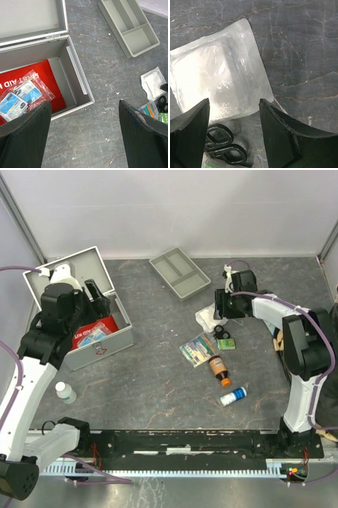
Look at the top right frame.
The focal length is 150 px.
<question>Calculate the distance from the white gauze packet seen at [217, 77] to the surface at [277, 76]. Measure in m.</question>
<answer>roughly 0.061 m</answer>
<question>Length of the straight line joining the surface at [276, 67] and the surface at [331, 81] in m?</question>
<answer>The distance is about 0.053 m.</answer>
<question>what's the real distance the surface at [302, 24] to the surface at [274, 27]
Measure in m.</question>
<answer>They're about 0.025 m apart.</answer>
<question>Find the distance between the white gauze packet seen at [217, 77] and the camera. Measure in m.</question>
<answer>Roughly 0.151 m from the viewpoint.</answer>
